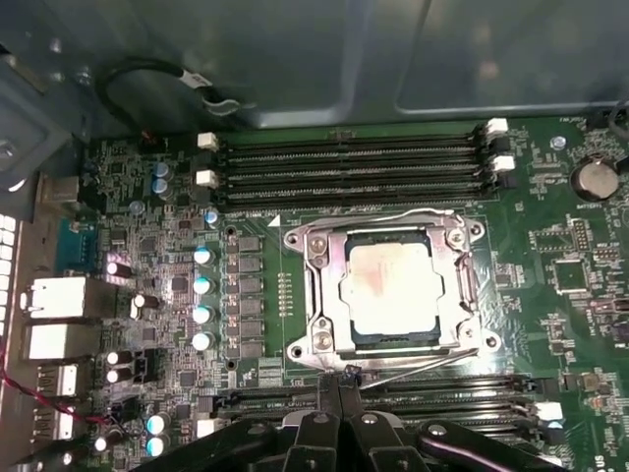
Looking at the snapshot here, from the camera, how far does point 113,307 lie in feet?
0.638

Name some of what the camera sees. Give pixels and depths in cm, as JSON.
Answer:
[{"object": "metal-framed socket", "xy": [313, 287], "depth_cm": 19.4}, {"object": "green motherboard", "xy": [550, 226], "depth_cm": 20.3}]

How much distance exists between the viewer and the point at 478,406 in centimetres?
18.1

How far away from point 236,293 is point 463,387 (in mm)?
119

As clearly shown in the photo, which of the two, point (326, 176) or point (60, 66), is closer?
point (60, 66)

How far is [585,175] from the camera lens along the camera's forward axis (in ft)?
0.665

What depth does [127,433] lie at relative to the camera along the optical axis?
18.4 centimetres

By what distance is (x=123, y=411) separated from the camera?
173mm

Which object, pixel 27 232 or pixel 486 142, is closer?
pixel 27 232

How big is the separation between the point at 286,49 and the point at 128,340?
156 mm

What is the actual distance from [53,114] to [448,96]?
0.590 feet

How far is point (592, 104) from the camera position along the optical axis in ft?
0.689

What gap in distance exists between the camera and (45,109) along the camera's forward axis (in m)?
0.148

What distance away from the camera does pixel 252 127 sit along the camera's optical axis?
21.8 cm

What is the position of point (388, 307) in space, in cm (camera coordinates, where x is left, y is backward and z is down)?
(-3.6, -18.7, 3.2)

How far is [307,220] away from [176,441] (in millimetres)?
124

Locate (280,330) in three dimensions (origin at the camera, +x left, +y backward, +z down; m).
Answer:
(0.016, -0.193, 0.044)
